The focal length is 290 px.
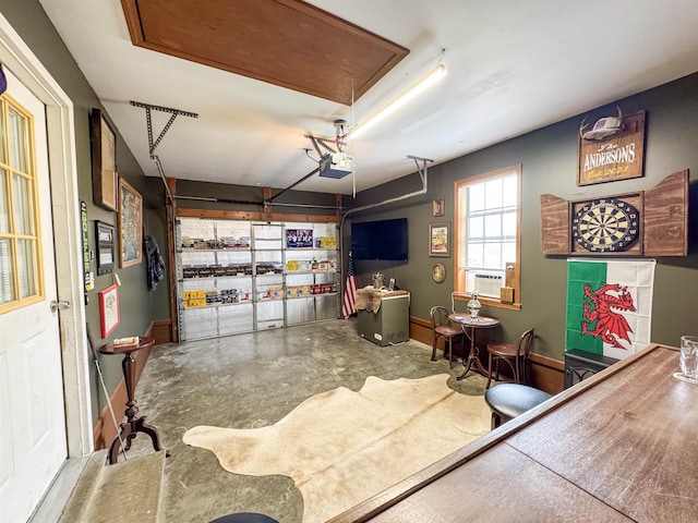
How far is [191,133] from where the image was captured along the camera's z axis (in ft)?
10.2

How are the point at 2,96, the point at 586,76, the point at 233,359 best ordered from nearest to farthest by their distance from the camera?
the point at 2,96 → the point at 586,76 → the point at 233,359

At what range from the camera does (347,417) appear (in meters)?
2.67

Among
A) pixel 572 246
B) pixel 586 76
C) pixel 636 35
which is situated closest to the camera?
pixel 636 35

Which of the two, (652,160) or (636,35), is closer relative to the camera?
(636,35)

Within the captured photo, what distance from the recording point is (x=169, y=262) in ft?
16.5

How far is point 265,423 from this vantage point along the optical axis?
2.61 m

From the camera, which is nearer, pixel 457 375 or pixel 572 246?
pixel 572 246

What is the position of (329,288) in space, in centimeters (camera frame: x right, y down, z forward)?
(-43, 60, 647)

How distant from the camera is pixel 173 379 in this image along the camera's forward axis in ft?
11.5

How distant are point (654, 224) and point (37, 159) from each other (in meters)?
4.13

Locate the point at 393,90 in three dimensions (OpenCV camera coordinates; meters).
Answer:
(0.35, -1.34, 2.27)

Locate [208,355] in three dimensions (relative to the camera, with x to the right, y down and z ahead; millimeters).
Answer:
(-2107, 1418, 4359)

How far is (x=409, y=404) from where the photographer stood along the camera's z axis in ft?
9.37

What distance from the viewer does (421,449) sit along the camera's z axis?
221cm

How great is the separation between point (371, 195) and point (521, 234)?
3.24 metres

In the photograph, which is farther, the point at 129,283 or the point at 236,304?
the point at 236,304

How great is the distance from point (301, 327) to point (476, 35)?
5.23 meters

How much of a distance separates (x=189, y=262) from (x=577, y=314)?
220 inches

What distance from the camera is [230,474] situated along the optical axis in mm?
2010

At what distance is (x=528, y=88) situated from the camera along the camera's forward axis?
228cm

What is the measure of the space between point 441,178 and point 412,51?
2.64m

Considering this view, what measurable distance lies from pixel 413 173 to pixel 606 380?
411 cm
